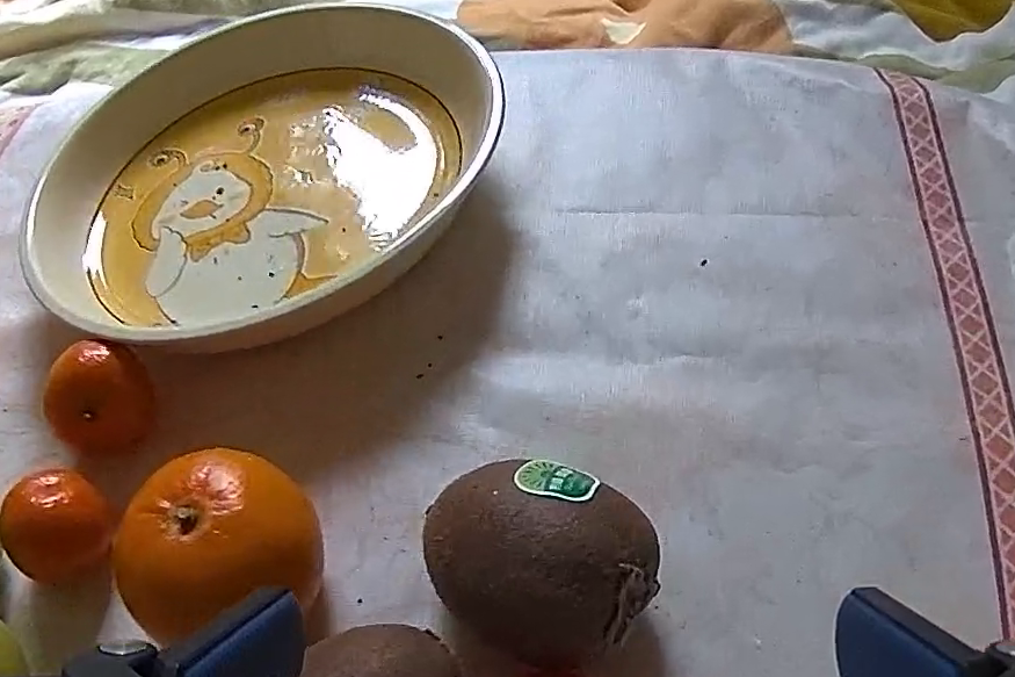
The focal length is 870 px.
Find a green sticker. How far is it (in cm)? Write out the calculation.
Position in the image: (539, 476)
Edge pixels: (516, 472), (597, 488)
Size in the image = sqrt((597 - 516)^2 + (488 - 472)^2) = 83 px
True size: about 2.0 cm
Distance = focal length * true size / size in the image = 870 * 2.0 / 83 = 21.0 cm
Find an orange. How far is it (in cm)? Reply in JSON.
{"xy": [217, 528], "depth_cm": 20.3}
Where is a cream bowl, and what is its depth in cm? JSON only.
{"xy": [423, 51], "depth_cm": 35.1}
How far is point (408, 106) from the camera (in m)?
0.35
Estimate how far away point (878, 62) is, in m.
0.64
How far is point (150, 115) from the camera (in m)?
0.35
